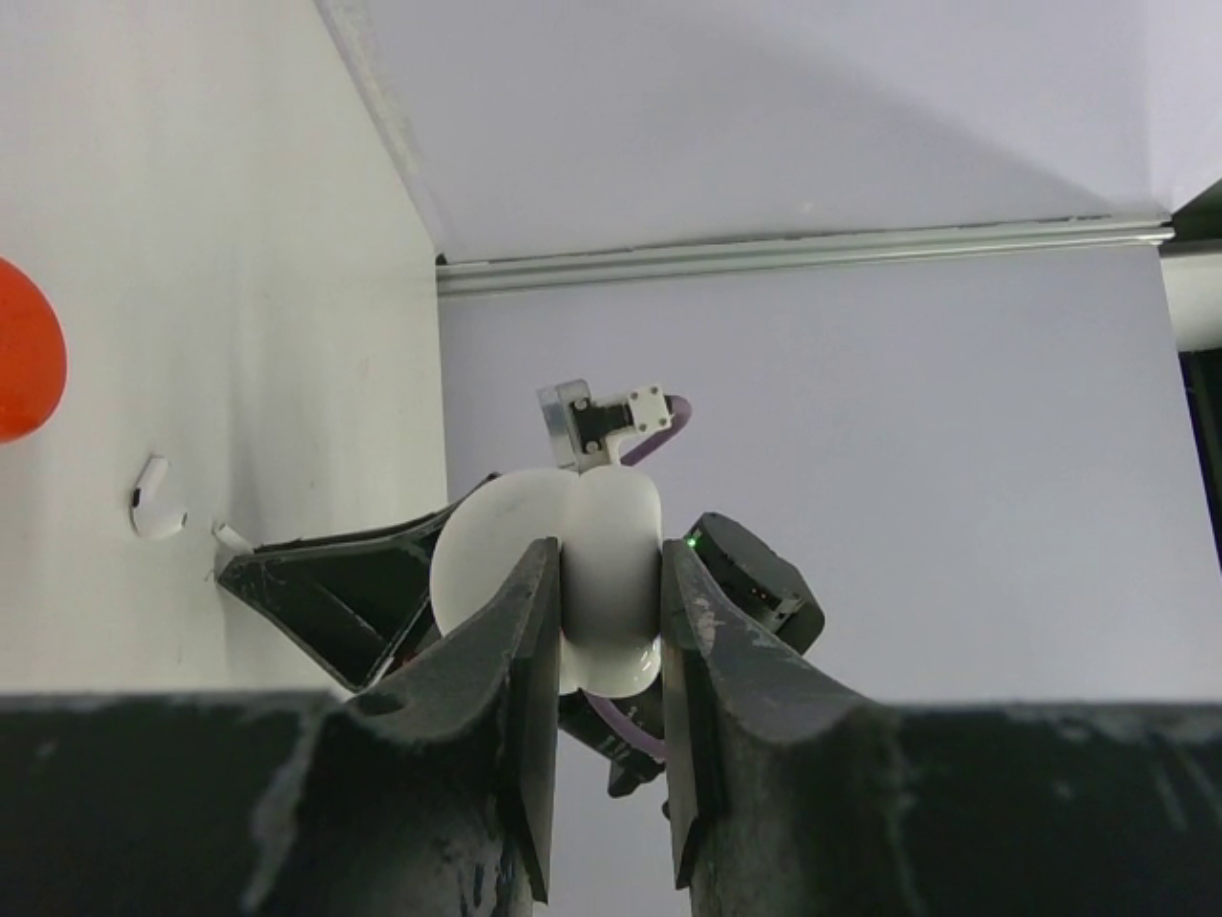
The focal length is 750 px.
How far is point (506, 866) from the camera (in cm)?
7.2
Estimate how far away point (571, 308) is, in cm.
92.5
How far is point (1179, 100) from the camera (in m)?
0.716
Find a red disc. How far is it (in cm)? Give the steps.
Location: (31, 339)
Endpoints: (33, 283), (33, 430)
Size in pixels = 430 - 283 = 147 px
True size ≈ 3.9 cm
Depth = focal length × true size / size in pixels = 750 × 3.9 / 147 = 19.9 cm
